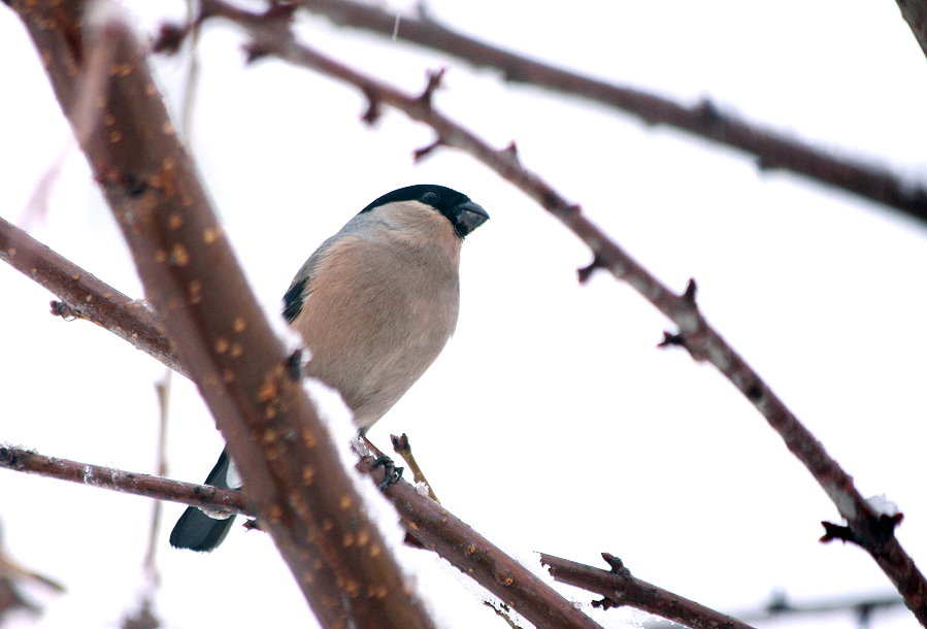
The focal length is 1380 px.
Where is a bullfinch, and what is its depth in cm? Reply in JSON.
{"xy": [368, 315], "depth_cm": 45.7}
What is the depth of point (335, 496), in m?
0.272
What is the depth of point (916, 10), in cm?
27.3
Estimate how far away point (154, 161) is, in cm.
25.7
